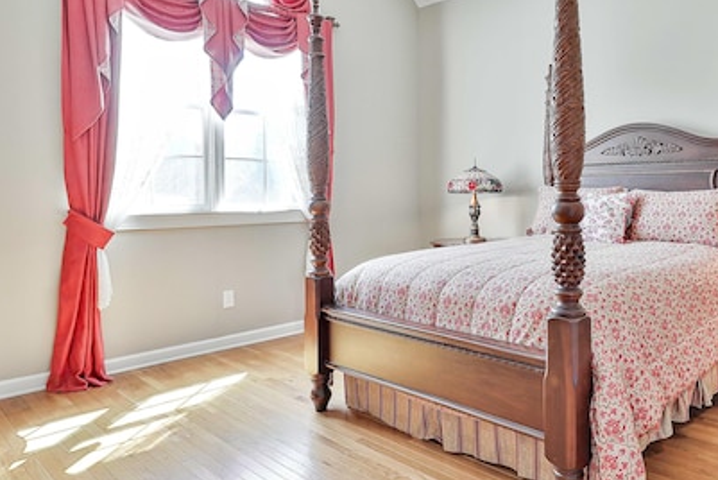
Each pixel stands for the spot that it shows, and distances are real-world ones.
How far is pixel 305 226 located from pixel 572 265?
2984 millimetres

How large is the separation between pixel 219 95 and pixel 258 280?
1.33m

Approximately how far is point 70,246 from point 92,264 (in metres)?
0.15

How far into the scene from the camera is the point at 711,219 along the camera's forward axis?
2.91m

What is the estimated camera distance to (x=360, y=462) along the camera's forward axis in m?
2.36

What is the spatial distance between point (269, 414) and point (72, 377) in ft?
4.19

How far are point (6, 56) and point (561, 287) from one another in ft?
10.2

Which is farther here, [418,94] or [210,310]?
[418,94]

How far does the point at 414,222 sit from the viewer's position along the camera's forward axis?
5.26 metres

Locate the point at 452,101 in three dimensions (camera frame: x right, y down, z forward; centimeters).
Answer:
(83, -123, 494)

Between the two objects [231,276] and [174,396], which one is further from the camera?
[231,276]

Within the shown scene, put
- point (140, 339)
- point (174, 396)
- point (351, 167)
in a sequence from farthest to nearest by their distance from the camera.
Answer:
point (351, 167)
point (140, 339)
point (174, 396)

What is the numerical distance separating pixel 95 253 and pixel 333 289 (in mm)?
1512

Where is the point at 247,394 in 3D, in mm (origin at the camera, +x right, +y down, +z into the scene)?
(-568, 814, 3227)

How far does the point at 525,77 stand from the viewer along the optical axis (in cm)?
435

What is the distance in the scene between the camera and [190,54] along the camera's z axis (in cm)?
392

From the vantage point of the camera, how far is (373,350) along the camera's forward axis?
2.62 m

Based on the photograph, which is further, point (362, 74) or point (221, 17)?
point (362, 74)

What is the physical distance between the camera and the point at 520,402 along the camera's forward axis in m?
1.98

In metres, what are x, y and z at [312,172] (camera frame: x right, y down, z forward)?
(-0.22, -0.33, 2.85)

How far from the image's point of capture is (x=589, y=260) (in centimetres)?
248

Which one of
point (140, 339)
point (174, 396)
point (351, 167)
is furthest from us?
point (351, 167)

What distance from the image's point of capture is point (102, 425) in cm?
293
